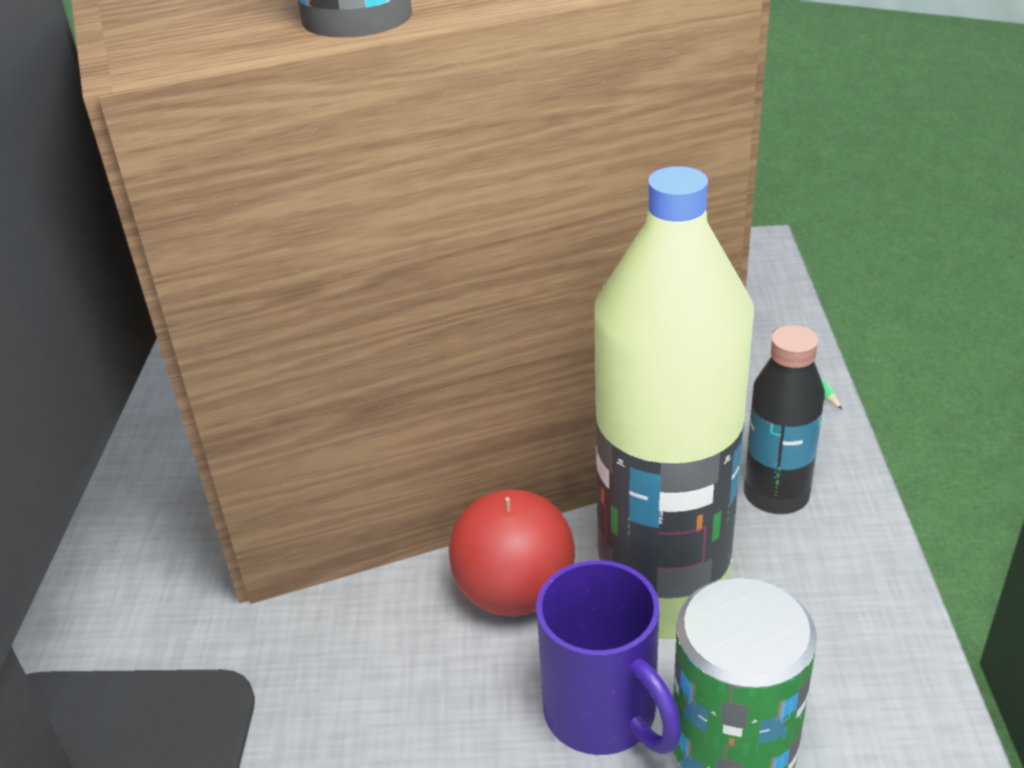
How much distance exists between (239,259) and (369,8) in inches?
6.05

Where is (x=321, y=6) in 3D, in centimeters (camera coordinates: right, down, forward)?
(-10.0, -19.8, 59.2)

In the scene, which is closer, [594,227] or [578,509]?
[594,227]

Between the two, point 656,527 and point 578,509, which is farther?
point 578,509

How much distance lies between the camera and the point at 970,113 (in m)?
2.96

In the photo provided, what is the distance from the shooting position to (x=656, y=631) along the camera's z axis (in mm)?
637

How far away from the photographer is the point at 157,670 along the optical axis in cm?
73.0

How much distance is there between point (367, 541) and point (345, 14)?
1.183 feet

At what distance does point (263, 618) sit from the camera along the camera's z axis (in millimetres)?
773

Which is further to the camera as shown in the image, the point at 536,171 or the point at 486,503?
the point at 486,503

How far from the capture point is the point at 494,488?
0.80 meters

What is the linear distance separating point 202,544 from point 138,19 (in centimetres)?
37.7

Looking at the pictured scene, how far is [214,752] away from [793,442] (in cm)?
42.6

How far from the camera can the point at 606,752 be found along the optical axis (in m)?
0.67

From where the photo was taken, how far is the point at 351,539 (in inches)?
30.71

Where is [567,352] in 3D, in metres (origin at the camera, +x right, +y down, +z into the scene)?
(0.037, -0.021, 0.749)

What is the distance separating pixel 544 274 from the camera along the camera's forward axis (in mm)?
706
